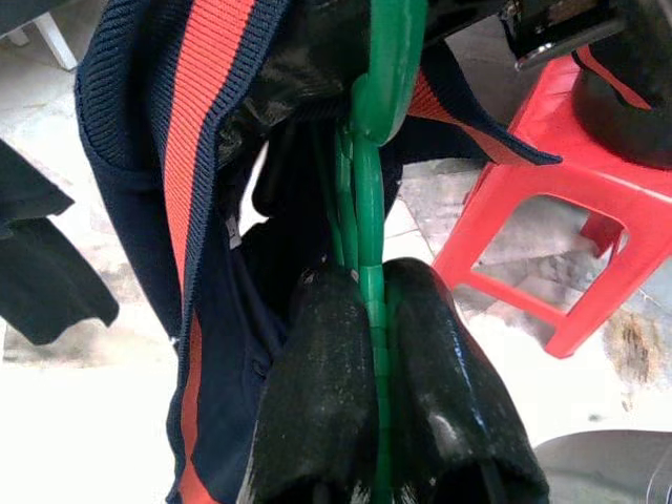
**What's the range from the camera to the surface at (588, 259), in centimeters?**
96.0 cm

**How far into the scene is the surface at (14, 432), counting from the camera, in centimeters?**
76.0 cm

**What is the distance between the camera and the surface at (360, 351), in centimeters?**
6.4 cm

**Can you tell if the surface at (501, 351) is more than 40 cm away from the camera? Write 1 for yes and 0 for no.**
1

